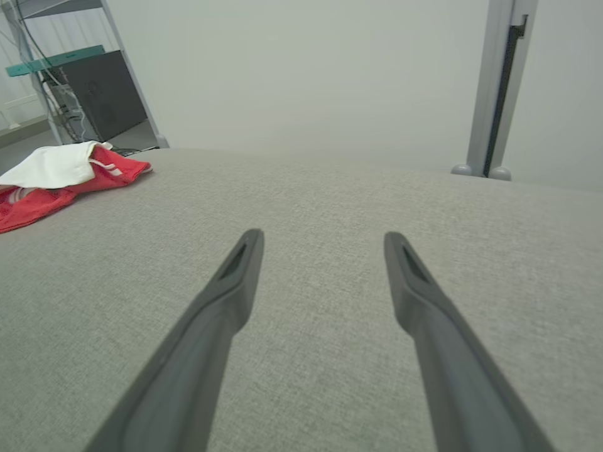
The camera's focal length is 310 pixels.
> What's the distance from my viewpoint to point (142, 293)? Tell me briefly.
Close to 10.1 in.
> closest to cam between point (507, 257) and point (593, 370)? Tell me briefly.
Point (593, 370) is the nearer one.
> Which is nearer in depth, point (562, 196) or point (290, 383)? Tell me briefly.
I'd say point (290, 383).
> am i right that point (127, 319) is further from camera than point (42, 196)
no
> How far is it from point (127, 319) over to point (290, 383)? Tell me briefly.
It comes to 5.5 in.
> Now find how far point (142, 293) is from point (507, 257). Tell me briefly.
Looks like 11.3 in.
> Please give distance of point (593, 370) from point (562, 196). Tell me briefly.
About 8.2 in apart.
